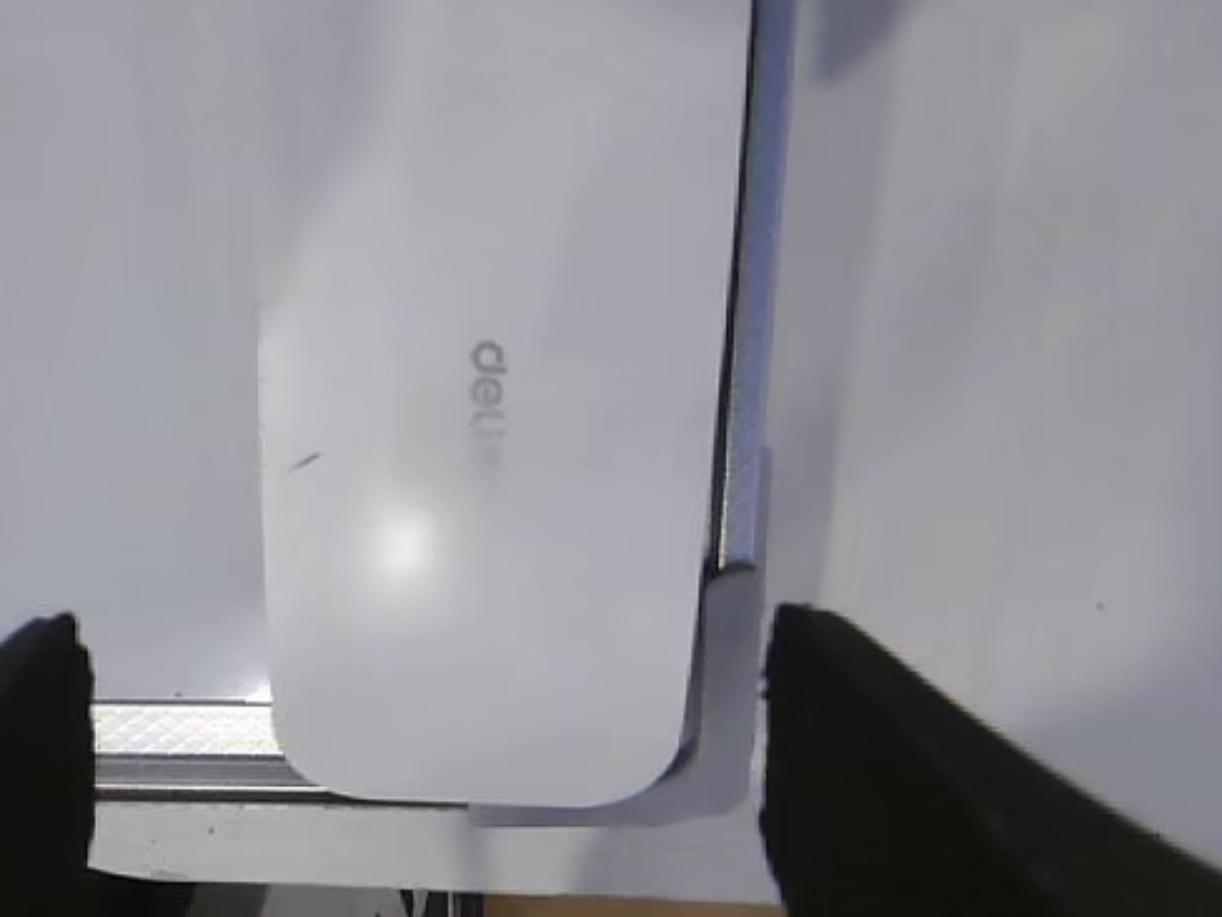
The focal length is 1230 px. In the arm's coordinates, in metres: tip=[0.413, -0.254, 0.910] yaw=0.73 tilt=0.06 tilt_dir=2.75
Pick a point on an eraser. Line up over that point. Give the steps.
Eraser: at (492, 357)
Where the gripper would land: (424, 494)
Offset right in the image ≈ 0.008 m
Offset up in the image ≈ 0.020 m
Image right, in the arm's axes = (cos(yaw), sin(yaw)) = (cos(0.73), sin(0.73)) = (0.745, 0.667)
Image up, in the arm's axes = (-sin(yaw), cos(yaw)) = (-0.667, 0.745)
Move = offset right × image right + offset up × image up = 0.008 × (0.745, 0.667) + 0.020 × (-0.667, 0.745) = (-0.007, 0.020) m
Goal = tip + move = (0.413, -0.254) + (-0.007, 0.020) = (0.406, -0.234) m
Length of the move = √((-0.007)² + 0.020²) = 0.021 m
Lined up before moving (within 0.02 m)? 0.021 ≥ 0.02, so no
